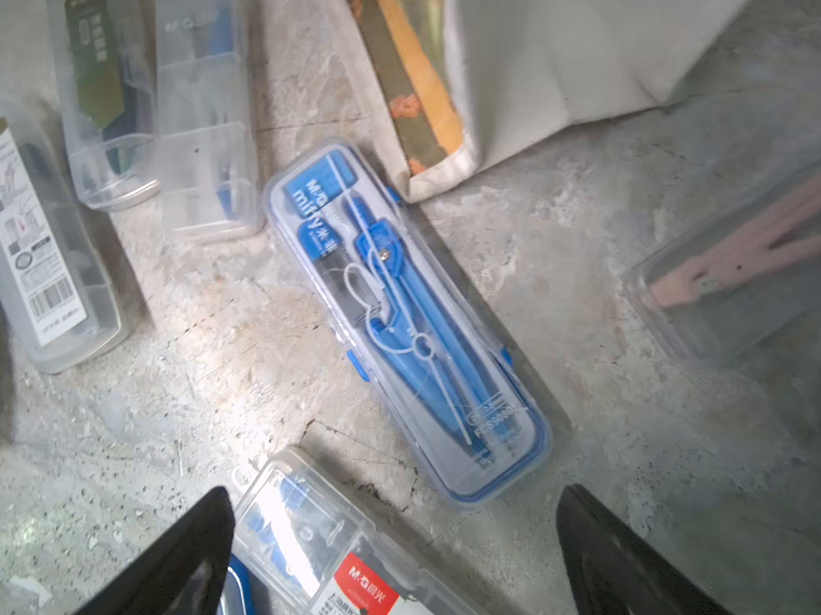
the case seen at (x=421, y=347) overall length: 0.16 metres
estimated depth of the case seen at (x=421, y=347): 0.15 metres
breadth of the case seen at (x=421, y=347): 0.06 metres
